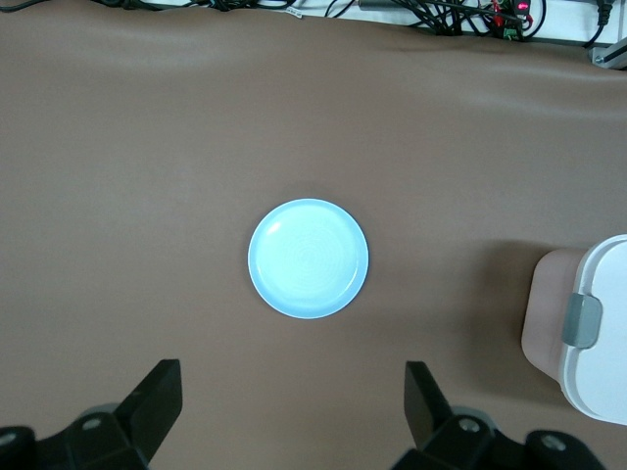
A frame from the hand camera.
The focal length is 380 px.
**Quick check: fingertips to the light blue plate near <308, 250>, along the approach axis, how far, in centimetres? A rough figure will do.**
About 44 centimetres.

